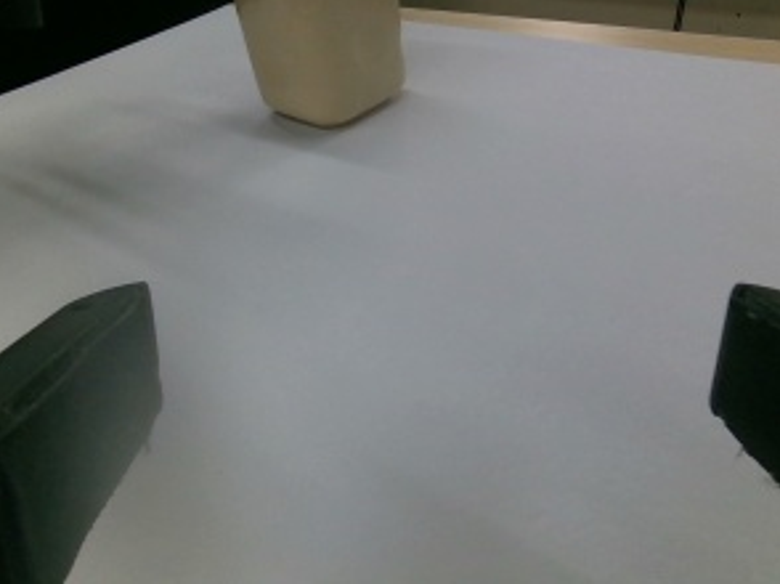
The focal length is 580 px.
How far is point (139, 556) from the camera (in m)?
0.170
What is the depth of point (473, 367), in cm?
20.7
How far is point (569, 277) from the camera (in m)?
0.237
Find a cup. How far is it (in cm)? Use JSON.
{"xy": [317, 33], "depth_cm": 33.3}
